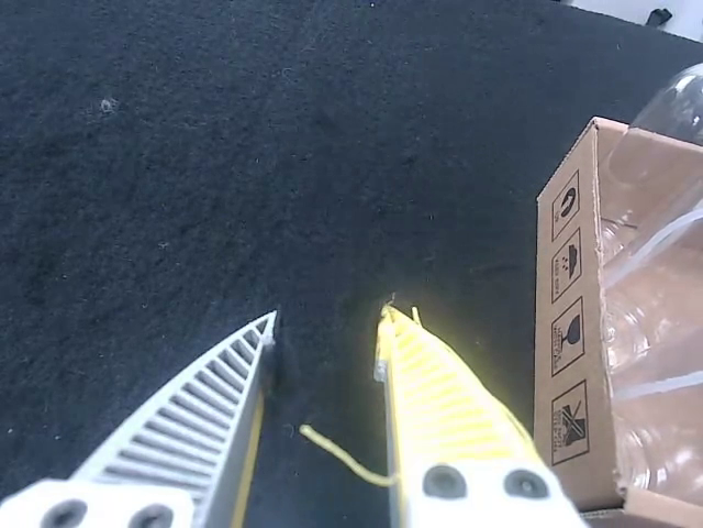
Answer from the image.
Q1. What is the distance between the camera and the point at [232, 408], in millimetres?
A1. 101 mm.

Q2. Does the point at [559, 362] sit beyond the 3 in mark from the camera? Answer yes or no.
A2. Yes.

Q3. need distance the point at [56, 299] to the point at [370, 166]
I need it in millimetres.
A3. 137 mm.

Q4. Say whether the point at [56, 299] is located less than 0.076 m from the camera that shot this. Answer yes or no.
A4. No.

